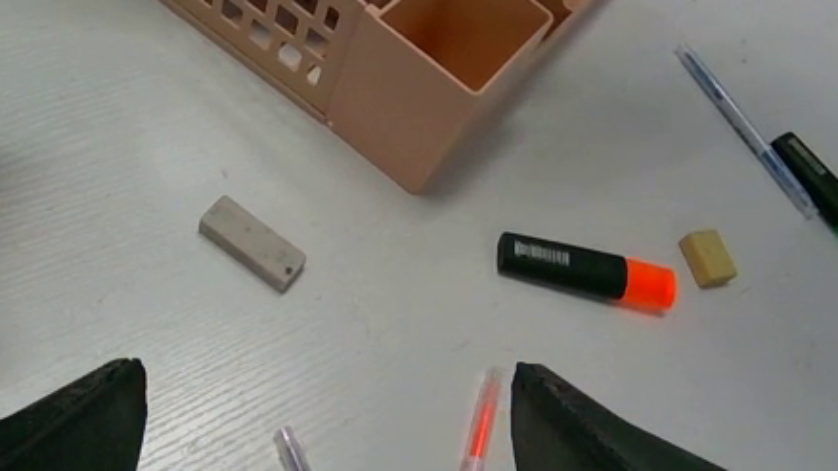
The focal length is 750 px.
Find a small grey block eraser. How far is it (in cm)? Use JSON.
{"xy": [226, 221], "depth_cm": 37.8}
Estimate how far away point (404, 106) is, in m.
0.382
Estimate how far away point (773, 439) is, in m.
0.422
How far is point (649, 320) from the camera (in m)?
0.435
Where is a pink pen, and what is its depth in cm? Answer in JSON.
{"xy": [486, 406], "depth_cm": 38.0}
